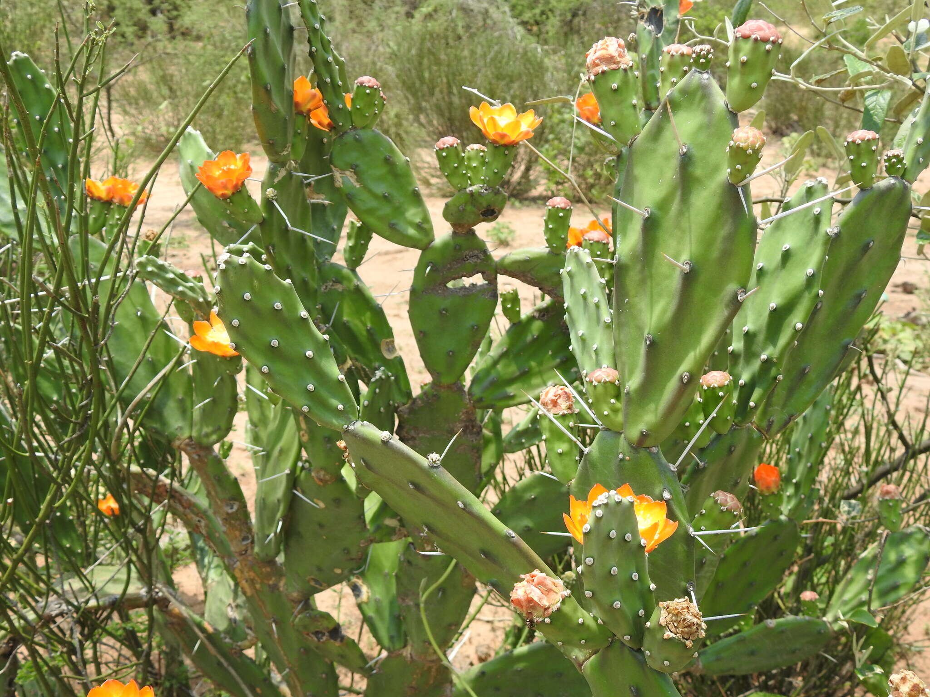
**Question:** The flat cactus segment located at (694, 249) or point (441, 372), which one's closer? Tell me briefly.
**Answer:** The flat cactus segment located at (694, 249) is nearer.

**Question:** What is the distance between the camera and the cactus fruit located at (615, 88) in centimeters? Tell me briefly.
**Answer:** That's 80.4 centimeters.

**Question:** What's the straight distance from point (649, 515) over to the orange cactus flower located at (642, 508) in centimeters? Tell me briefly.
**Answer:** Straight line: 0.7 centimeters.

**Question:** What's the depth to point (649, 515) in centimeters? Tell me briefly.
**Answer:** Maybe 71.8 centimeters.

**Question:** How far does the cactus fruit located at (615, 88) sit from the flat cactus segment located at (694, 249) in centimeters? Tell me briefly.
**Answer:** 13.0 centimeters or so.

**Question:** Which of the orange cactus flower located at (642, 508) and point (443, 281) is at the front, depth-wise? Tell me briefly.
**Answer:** The orange cactus flower located at (642, 508) is closest.

